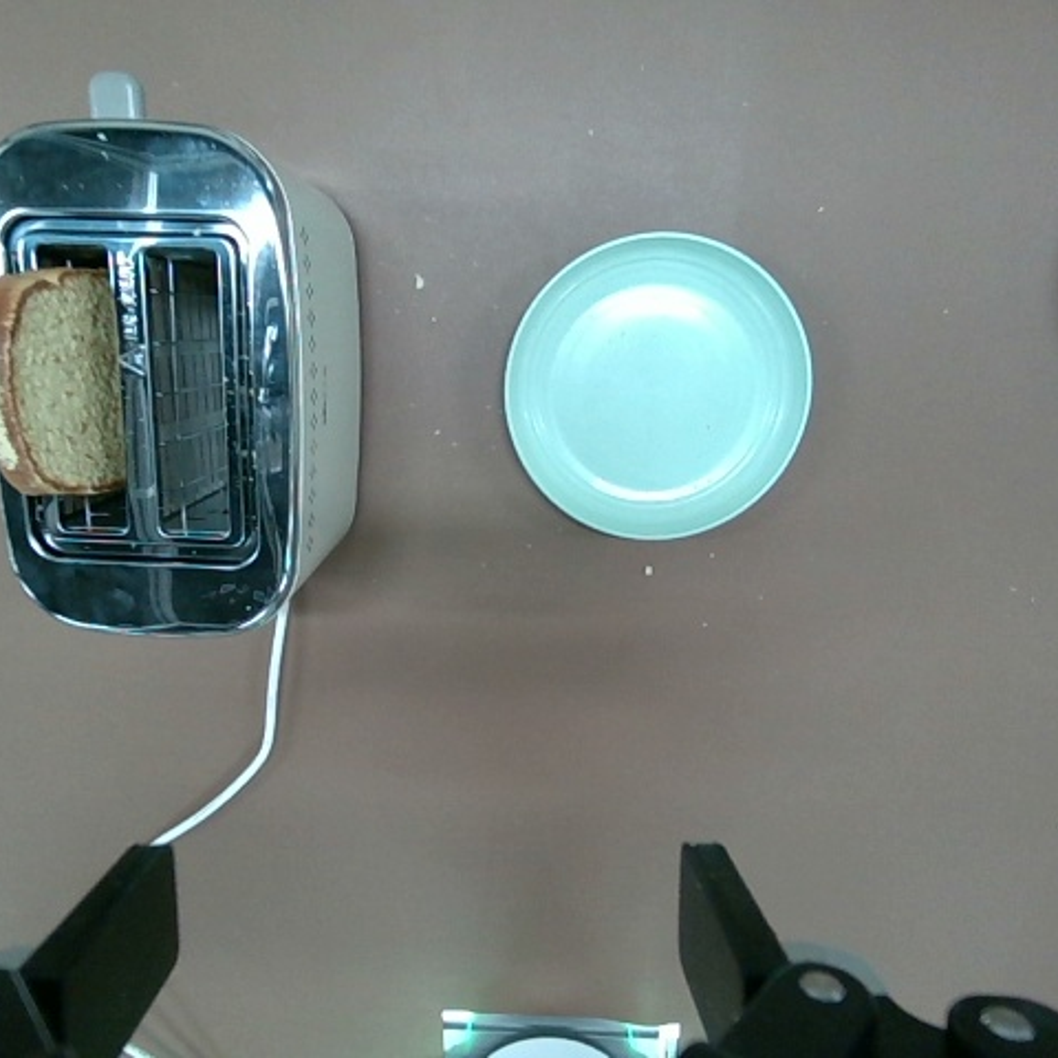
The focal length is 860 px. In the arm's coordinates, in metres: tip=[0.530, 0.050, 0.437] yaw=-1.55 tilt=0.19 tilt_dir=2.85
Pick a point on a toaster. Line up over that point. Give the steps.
Toaster: at (225, 254)
Spot straight below the gripper: (508, 457)
Error right in the image ≈ -0.124 m
Error up in the image ≈ 0.128 m
Image right, in the arm's axes = (cos(yaw), sin(yaw)) = (cos(-1.55), sin(-1.55)) = (0.021, -1.000)
Image up, in the arm's axes = (-sin(yaw), cos(yaw)) = (1.000, 0.021)
Move = error right × image right + error up × image up = -0.124 × (0.021, -1.000) + 0.128 × (1.000, 0.021) = (0.125, 0.127) m
New position = tip + move = (0.530, 0.050) + (0.125, 0.127) = (0.655, 0.177) m
Length of the move = √(0.125² + 0.127²) = 0.178 m
Lined up before moving (within 0.02 m)? 0.178 ≥ 0.02, so no
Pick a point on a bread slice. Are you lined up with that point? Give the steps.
Bread slice: at (45, 325)
Spot straight below the gripper: (508, 457)
Error right in the image ≈ -0.200 m
Error up in the image ≈ 0.097 m
Image right, in the arm's axes = (cos(yaw), sin(yaw)) = (cos(-1.55), sin(-1.55)) = (0.021, -1.000)
Image up, in the arm's axes = (-sin(yaw), cos(yaw)) = (1.000, 0.021)
Move = error right × image right + error up × image up = -0.200 × (0.021, -1.000) + 0.097 × (1.000, 0.021) = (0.093, 0.202) m
New position = tip + move = (0.530, 0.050) + (0.093, 0.202) = (0.623, 0.252) m
Length of the move = √(0.093² + 0.202²) = 0.222 m
Lined up (within 0.02 m)? 0.222 ≥ 0.02, so no
